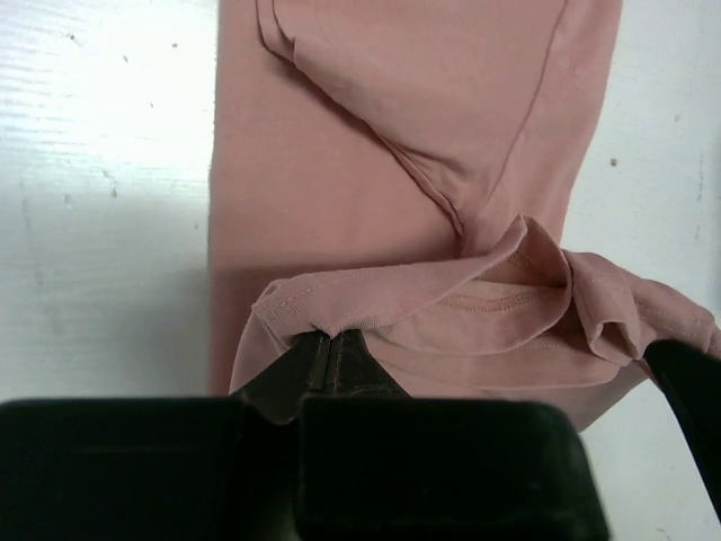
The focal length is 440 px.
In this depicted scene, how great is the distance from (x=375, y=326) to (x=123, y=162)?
0.422ft

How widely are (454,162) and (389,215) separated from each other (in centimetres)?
4.3

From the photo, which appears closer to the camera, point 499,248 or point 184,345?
point 499,248

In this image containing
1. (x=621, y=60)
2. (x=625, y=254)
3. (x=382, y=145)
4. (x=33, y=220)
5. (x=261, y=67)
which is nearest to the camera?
(x=33, y=220)

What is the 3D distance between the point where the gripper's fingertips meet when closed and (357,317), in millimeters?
19

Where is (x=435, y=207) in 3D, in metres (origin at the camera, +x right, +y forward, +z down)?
(0.046, 0.244, -0.037)

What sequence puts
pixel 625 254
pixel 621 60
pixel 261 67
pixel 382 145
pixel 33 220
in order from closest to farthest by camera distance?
1. pixel 33 220
2. pixel 261 67
3. pixel 382 145
4. pixel 621 60
5. pixel 625 254

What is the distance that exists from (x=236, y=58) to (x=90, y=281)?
0.12 meters

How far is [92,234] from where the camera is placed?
0.603ft

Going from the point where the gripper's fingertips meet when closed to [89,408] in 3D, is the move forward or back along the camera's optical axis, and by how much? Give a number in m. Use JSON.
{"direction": "back", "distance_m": 0.115}

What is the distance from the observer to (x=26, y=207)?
0.17 meters

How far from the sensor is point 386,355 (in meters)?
0.17

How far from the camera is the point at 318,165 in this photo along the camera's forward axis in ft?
0.71

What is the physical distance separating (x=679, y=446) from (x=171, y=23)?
52.2 cm

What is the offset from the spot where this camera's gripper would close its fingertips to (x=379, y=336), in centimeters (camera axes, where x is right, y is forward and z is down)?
(1.5, 1.4, 0.6)

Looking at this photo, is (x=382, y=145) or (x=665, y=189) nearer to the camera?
(x=382, y=145)

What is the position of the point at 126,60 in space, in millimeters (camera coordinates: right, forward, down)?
(-91, 177, -87)

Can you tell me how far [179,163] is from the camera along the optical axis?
0.19 meters

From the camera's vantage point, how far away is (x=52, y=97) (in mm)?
169

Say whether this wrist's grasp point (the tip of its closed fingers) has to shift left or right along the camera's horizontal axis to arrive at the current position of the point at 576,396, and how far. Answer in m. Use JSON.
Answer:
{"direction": "right", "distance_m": 0.104}

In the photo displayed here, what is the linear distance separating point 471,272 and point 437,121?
0.09 meters

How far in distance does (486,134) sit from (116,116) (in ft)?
0.57

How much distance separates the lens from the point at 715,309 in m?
0.40

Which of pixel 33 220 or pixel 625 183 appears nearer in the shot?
pixel 33 220

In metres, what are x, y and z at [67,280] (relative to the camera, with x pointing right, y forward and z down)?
(-0.119, 0.183, 0.002)

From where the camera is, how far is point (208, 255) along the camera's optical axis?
0.20 m

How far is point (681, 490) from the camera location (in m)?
0.43
